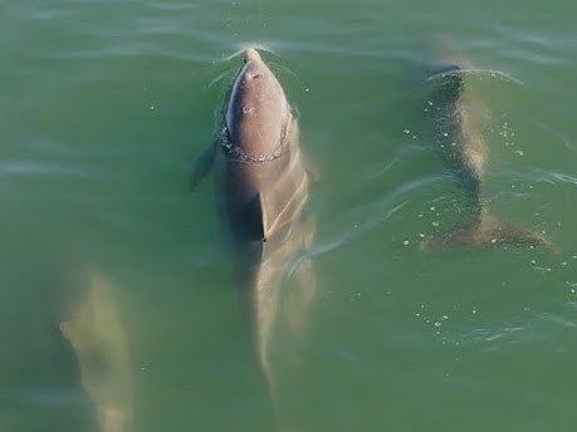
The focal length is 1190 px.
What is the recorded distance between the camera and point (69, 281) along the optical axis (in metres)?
13.1

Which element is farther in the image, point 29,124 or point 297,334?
point 29,124

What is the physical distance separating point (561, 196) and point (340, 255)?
2.73 meters

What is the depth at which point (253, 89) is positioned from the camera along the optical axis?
48.1ft

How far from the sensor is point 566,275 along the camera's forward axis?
1250cm

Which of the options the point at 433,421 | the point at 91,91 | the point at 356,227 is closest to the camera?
the point at 433,421

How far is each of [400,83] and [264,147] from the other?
2707 millimetres

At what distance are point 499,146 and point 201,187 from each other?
11.9ft

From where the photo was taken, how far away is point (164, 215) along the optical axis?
549 inches

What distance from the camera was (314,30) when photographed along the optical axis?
17.1 metres

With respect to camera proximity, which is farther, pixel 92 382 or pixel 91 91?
pixel 91 91

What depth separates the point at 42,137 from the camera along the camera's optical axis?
50.4 ft

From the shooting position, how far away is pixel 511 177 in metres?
13.8

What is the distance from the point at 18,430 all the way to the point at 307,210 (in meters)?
4.00

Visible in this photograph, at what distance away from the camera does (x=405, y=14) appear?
17.3 meters

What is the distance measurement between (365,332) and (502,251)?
1820 mm

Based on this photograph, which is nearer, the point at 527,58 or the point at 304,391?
the point at 304,391

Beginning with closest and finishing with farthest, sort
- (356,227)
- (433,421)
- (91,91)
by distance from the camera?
1. (433,421)
2. (356,227)
3. (91,91)

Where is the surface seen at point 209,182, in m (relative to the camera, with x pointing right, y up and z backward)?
(-0.92, 0.40, -14.24)

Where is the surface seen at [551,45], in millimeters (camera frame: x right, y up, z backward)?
(3679, 2382, -16393)

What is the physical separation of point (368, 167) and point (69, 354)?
168 inches

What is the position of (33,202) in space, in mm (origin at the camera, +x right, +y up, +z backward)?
(-2956, 169, -14308)

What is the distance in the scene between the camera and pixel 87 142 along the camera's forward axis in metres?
15.2
